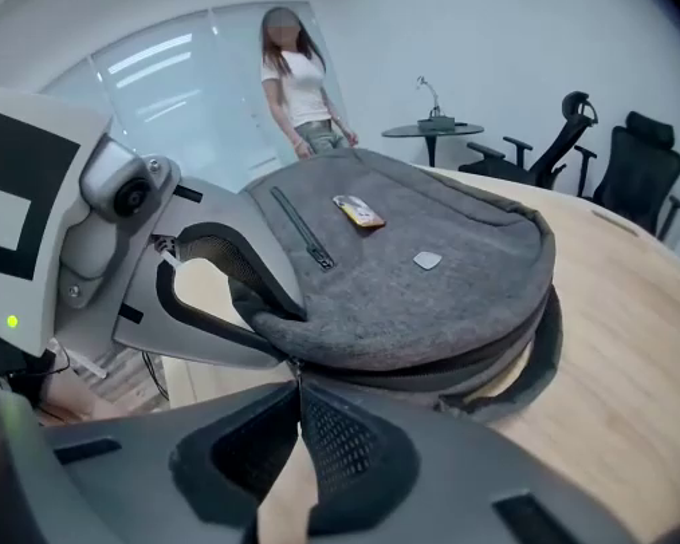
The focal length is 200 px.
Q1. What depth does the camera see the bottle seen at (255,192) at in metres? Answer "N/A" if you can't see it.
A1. N/A

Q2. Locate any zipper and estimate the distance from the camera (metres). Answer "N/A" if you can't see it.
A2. (436,363), 0.119 m

